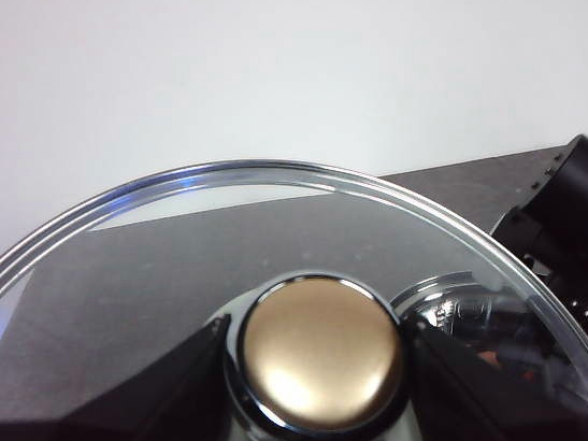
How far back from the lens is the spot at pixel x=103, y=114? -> 78.5 cm.
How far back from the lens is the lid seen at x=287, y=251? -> 77.5 cm.
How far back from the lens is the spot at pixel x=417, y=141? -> 89.6 cm.
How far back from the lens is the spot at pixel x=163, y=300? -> 70.6 cm.
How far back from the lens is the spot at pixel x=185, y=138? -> 82.6 cm.
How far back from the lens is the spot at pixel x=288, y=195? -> 91.6 cm.
